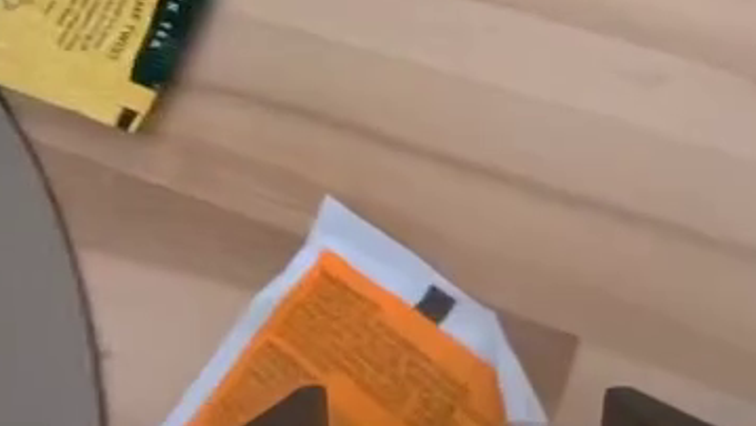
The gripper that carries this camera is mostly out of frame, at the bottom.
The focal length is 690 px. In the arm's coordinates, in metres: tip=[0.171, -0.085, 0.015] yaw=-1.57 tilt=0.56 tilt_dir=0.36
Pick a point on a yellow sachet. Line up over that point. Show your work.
Yellow sachet: pixel (66, 9)
Going straight down, the gripper lands at: (492, 414)
Error right in the image ≈ -0.104 m
Error up in the image ≈ 0.099 m
Image right, in the arm's axes = (cos(yaw), sin(yaw)) = (cos(-1.57), sin(-1.57)) = (0.001, -1.000)
Image up, in the arm's axes = (-sin(yaw), cos(yaw)) = (1.000, 0.001)
Move = error right · image right + error up · image up = -0.104 · (0.001, -1.000) + 0.099 · (1.000, 0.001) = (0.099, 0.104) m
Goal = tip + move = (0.171, -0.085) + (0.099, 0.104) = (0.270, 0.019) m
Distance to move = √(0.099² + 0.104²) = 0.144 m
Lined up before the move (within 0.02 m)? 0.144 ≥ 0.02, so no
